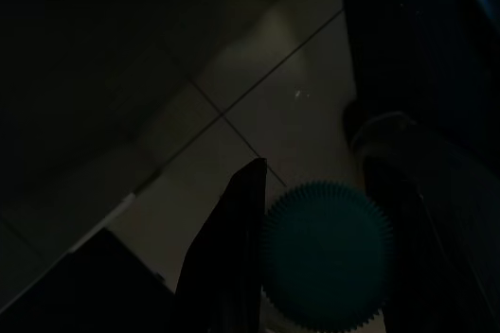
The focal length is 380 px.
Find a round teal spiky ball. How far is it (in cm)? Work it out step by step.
Position in the image: (327, 250)
Opposite edges: (318, 331), (334, 183)
Apparent span = √((334 − 318)² + (331 − 183)²) = 149 px
True span ≈ 3.3 cm
Distance = focal length × true span ÷ apparent span = 380 × 3.3 ÷ 149 = 8.4 cm
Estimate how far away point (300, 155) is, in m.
0.644
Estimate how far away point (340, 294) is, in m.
0.081
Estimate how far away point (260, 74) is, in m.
0.617
